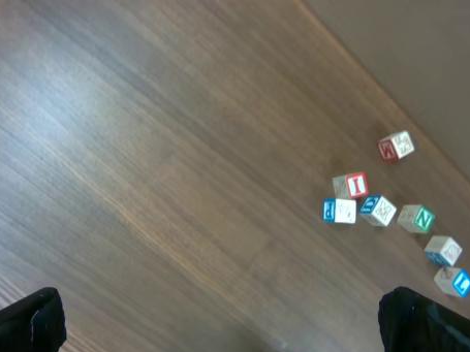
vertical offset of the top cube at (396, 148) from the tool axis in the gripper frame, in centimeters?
down 8.2

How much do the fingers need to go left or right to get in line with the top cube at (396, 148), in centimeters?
right 23.0

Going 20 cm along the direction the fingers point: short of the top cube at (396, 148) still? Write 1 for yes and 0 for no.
1

